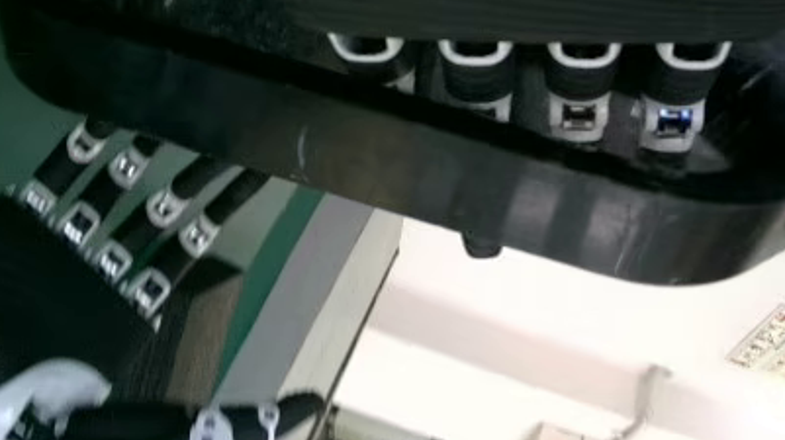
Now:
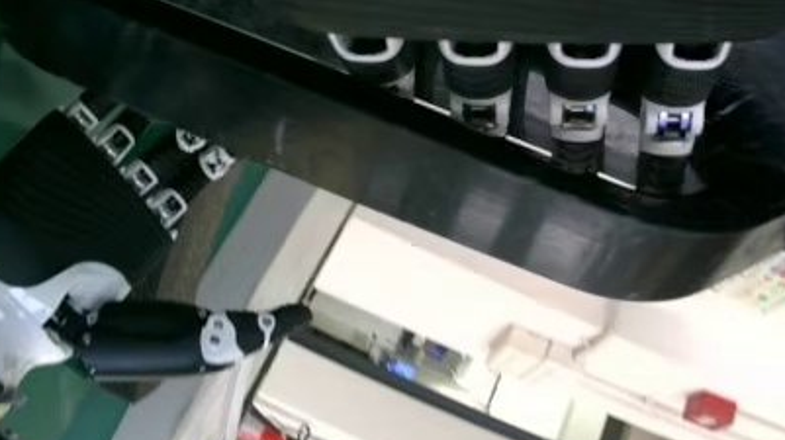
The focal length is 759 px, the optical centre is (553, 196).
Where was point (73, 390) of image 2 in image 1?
out of view
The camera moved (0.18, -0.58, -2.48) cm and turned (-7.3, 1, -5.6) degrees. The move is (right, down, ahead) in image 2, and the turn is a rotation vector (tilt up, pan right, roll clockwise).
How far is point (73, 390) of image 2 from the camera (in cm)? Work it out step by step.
In image 1: out of view, so can't triangulate
Depth ≈ 46.6 cm
